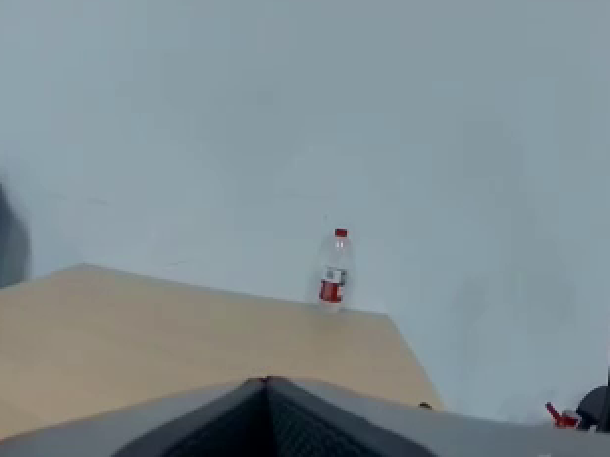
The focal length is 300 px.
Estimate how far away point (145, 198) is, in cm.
88.6
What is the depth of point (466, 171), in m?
0.75
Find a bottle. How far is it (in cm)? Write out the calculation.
Position in the image: (337, 266)
Edges: (326, 308), (346, 230)
Size in pixels = sqrt((346 - 326)^2 + (308 - 230)^2) = 81 px
True size ≈ 21.7 cm
Depth = focal length * true size / size in pixels = 300 * 21.7 / 81 = 80.4 cm
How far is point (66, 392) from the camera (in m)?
0.35
